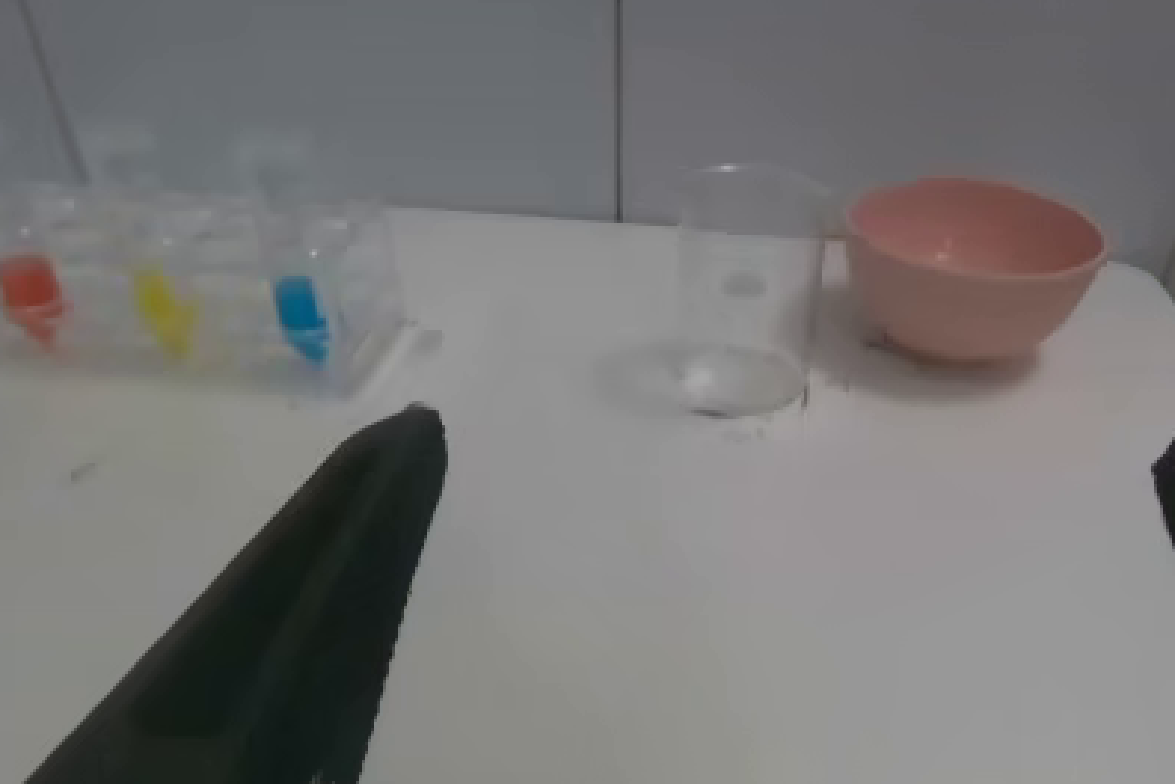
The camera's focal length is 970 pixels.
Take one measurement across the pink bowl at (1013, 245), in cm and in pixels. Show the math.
Physical span ≈ 12.7 cm
Edges: (850, 270), (1096, 270)
Apparent span = 1096 − 850 = 246 px
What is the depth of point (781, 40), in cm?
61.7
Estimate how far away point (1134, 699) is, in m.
0.36
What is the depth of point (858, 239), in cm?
51.3
